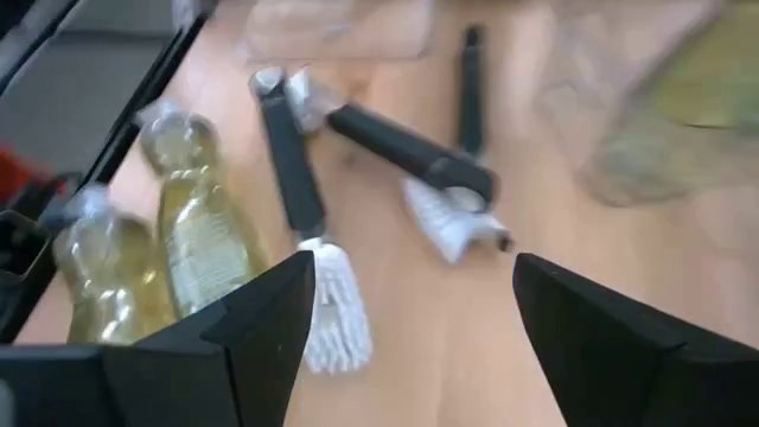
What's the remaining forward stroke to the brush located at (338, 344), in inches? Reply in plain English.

The axial distance from the jaws to the brush located at (338, 344) is 4.5 in.

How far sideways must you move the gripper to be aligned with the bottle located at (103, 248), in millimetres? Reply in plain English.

Lining my fingers up with the bottle located at (103, 248) takes a sideways move of 217 mm left.

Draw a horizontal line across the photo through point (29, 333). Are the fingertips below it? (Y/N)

N.

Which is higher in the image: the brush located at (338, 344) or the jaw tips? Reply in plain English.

In the image, the jaw tips appear higher than the brush located at (338, 344).

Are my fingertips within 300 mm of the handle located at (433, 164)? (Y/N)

Y

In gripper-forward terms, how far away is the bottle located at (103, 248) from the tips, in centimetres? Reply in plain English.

The along-axis distance from the fingertips to the bottle located at (103, 248) works out to 16.0 cm.

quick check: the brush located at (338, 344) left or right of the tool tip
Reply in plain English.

In the photo, the brush located at (338, 344) is found to the left of the gripper.

